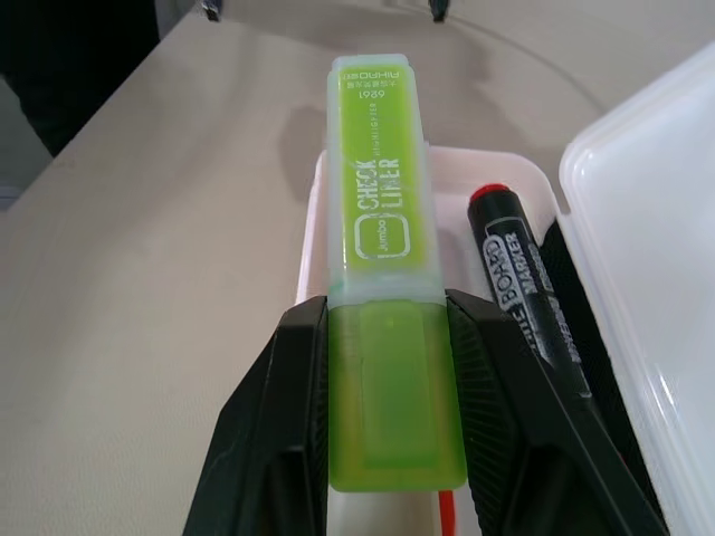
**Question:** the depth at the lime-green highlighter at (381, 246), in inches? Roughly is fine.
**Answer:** 4 inches

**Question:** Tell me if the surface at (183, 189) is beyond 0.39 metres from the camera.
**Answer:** No

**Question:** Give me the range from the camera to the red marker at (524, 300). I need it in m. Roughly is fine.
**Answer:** 0.14 metres

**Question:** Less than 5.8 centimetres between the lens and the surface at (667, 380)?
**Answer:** No

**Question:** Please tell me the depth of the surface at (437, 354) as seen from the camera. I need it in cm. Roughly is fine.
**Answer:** 8 centimetres

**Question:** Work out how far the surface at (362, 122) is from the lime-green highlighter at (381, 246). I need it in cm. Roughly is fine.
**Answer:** 4 centimetres

